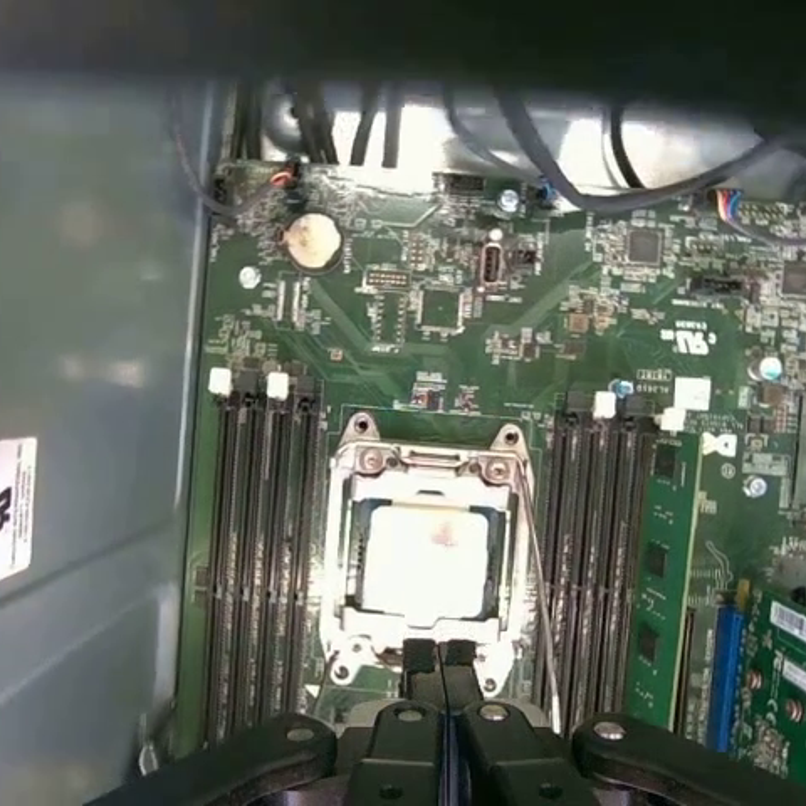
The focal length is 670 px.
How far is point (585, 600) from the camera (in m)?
0.247
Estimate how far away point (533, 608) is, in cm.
24.9
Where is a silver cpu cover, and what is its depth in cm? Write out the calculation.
Pixel: (429, 538)
Opposite edges: (324, 547), (528, 559)
Apparent size = sqrt((528 - 324)**2 + (559 - 547)**2) = 204 px
Actual size ~ 7.6 cm
Distance = focal length * actual size / apparent size = 670 * 7.6 / 204 = 25.0 cm
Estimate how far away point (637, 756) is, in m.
0.101
